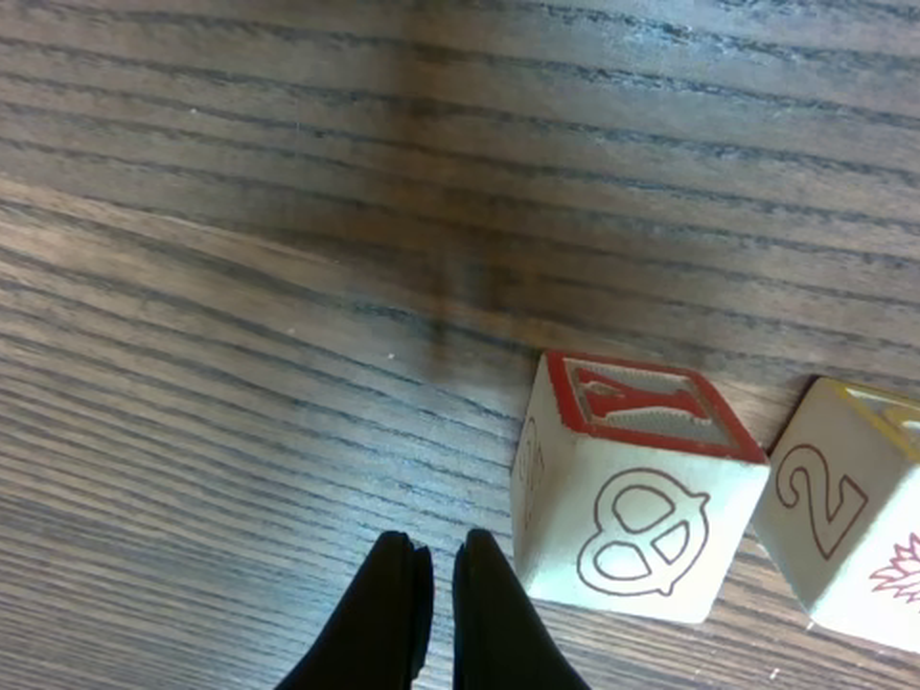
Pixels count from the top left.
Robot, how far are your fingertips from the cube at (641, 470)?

About 1.4 in.

